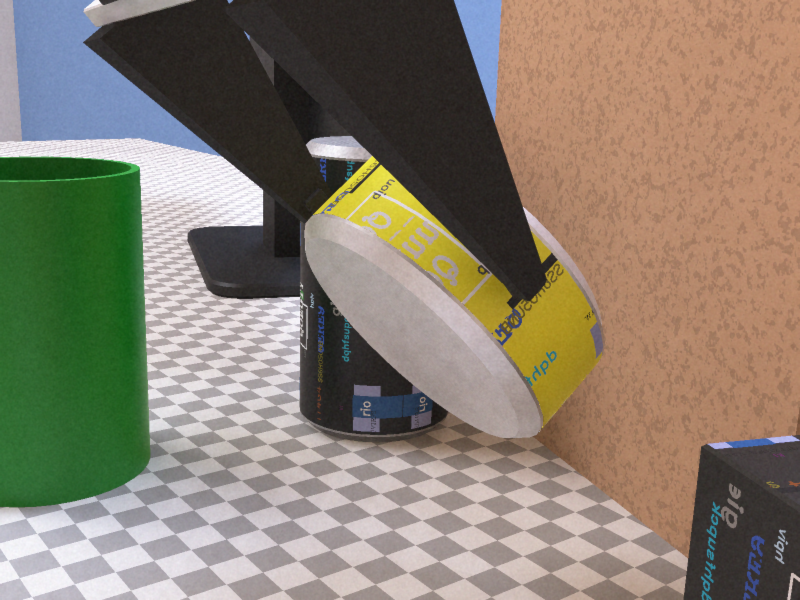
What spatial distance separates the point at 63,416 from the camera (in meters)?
0.331

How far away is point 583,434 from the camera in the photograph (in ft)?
1.221

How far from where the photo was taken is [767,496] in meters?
0.182

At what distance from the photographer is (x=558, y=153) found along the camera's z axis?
37.8 cm

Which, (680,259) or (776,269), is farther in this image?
(680,259)

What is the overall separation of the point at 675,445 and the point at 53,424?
211 millimetres

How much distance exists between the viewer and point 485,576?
29.9 cm

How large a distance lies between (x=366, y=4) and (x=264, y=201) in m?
0.581

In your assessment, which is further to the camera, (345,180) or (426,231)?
(345,180)

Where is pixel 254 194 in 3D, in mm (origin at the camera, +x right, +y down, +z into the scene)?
(-165, -120, 1085)

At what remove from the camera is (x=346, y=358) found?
1.277 feet

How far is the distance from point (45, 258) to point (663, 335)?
0.207 m

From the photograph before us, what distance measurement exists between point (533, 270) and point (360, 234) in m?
0.044

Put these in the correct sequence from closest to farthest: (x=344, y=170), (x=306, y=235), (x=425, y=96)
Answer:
1. (x=425, y=96)
2. (x=306, y=235)
3. (x=344, y=170)

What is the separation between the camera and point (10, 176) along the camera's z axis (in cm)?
37.3

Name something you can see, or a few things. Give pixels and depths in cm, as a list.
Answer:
- can (453, 307): 22.2 cm

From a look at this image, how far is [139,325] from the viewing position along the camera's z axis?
354mm

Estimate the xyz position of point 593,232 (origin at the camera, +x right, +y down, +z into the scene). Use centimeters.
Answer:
(7.2, -2.5, 35.7)
